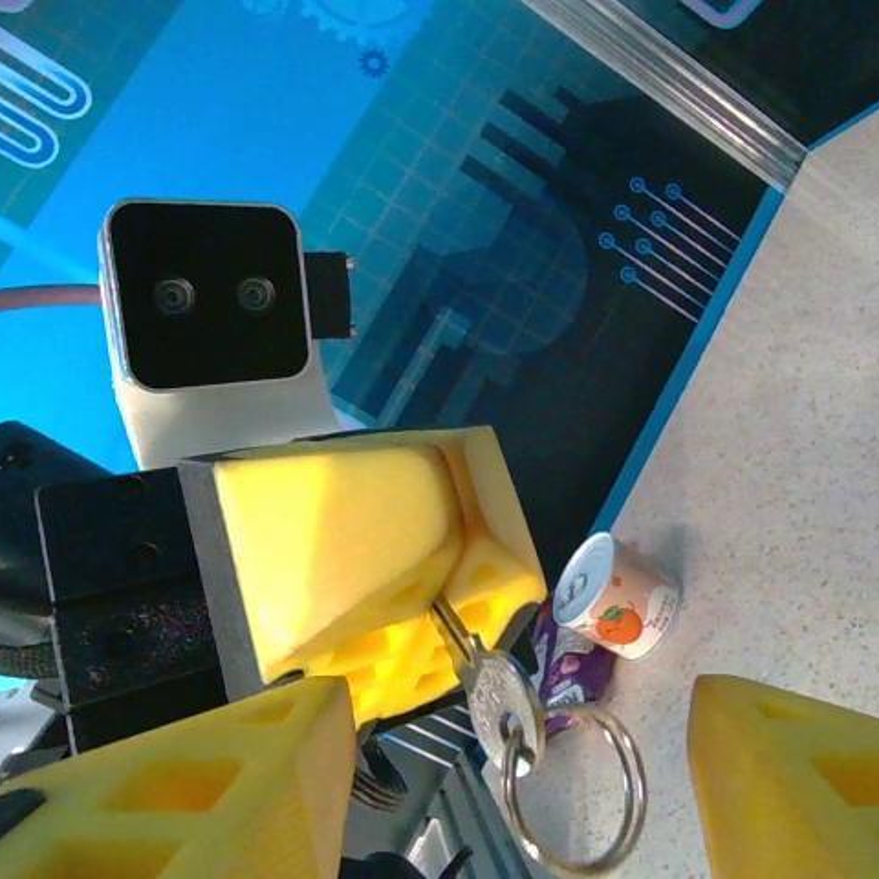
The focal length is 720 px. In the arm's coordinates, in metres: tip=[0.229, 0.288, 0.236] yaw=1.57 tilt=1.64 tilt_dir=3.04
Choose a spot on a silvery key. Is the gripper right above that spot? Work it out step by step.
Silvery key: at (506, 705)
Spot straight below the gripper: (520, 713)
Offset right in the picture ≈ -0.003 m
Offset up in the picture ≈ 0.004 m
Picture right, in the arm's axes = (cos(yaw), sin(yaw)) = (cos(1.57), sin(1.57)) = (0.001, 1.000)
Picture up, in the arm's axes = (-sin(yaw), cos(yaw)) = (-1.000, 0.001)
Move = offset right × picture right + offset up × picture up = -0.003 × (0.001, 1.000) + 0.004 × (-1.000, 0.001) = (-0.004, -0.003) m
Goal = tip + move = (0.229, 0.288) + (-0.004, -0.003) = (0.225, 0.285) m
Length of the move = √((-0.004)² + (-0.003)²) = 0.005 m
Lined up (within 0.02 m)? 0.005 < 0.02, so yes
